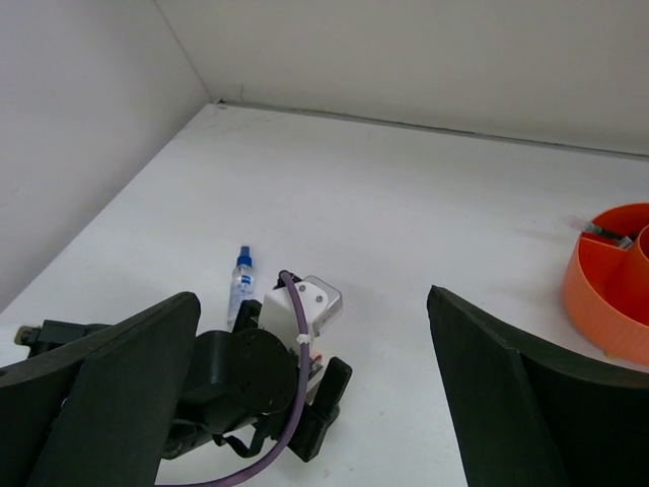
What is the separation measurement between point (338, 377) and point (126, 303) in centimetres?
41.3

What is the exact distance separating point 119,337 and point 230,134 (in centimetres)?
78.6

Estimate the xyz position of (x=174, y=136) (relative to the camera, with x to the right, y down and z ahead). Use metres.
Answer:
(-0.334, -0.241, 0.878)

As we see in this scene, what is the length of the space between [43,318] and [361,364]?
528mm

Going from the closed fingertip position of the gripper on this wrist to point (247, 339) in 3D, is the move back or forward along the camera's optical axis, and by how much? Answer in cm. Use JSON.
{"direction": "forward", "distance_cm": 11.2}

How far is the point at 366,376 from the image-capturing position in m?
0.458

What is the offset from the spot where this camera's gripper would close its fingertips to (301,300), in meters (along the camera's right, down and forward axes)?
(-0.016, 0.027, 0.189)

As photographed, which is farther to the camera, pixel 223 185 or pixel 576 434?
pixel 223 185

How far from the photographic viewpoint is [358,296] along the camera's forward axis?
52.5cm

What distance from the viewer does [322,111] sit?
0.813 m

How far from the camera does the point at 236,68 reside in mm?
842

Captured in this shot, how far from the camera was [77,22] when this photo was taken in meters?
0.698

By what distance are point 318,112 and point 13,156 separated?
1.785 ft

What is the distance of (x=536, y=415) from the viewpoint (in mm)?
73

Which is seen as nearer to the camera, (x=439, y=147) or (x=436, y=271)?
(x=436, y=271)

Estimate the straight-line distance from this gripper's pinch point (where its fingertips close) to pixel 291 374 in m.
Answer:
0.144

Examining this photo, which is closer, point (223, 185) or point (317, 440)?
point (317, 440)

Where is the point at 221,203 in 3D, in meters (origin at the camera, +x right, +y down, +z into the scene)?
(-0.184, -0.075, 0.702)

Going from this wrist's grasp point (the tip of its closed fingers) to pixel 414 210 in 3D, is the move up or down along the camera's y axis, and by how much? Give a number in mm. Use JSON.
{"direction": "up", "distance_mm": 72}

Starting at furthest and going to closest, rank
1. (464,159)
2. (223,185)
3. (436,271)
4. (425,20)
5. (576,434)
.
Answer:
(223,185), (464,159), (425,20), (436,271), (576,434)

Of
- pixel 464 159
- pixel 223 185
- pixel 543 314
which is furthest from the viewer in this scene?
pixel 223 185

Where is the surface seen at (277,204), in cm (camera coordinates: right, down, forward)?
(-8.2, -6.9, 66.6)

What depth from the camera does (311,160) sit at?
2.340 feet

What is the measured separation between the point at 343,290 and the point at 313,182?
22.4 cm

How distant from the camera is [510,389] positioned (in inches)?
3.27

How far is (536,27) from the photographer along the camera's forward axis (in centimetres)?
50.7

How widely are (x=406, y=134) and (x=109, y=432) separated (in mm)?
677
